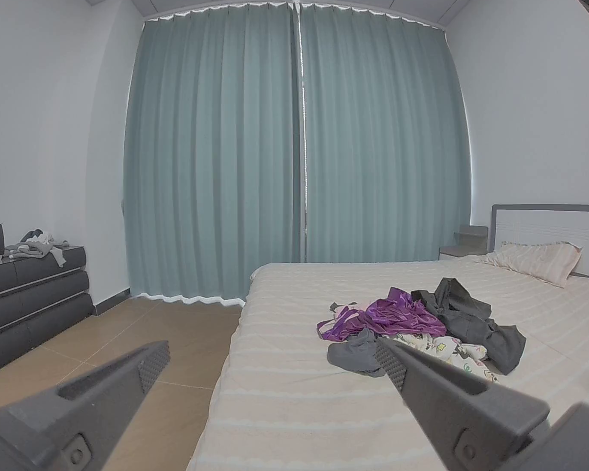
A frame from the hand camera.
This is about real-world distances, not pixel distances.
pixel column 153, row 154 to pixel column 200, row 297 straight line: 1.34 metres
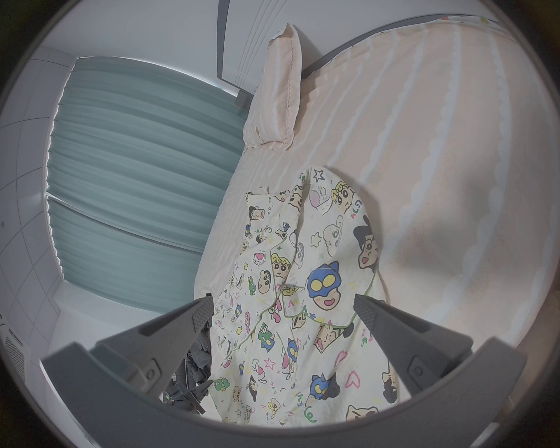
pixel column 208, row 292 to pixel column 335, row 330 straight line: 0.80 metres
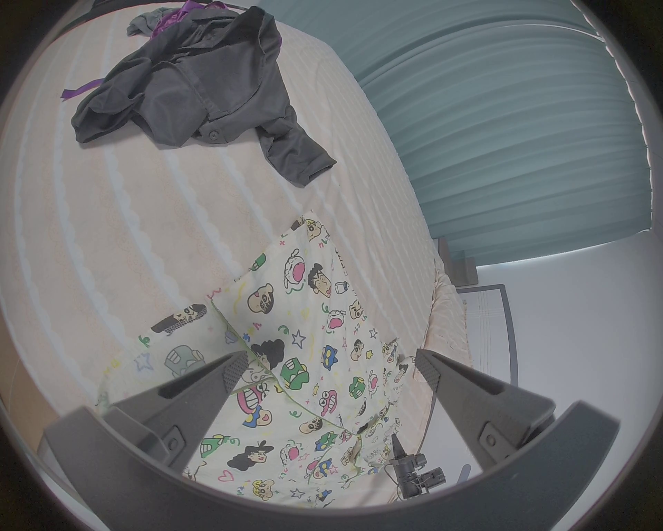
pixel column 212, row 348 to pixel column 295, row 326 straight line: 0.12 metres
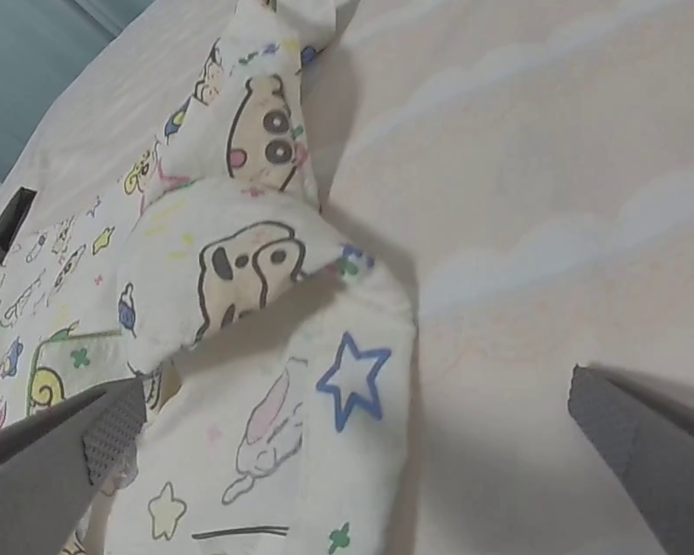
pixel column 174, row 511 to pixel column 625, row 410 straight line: 0.14 metres
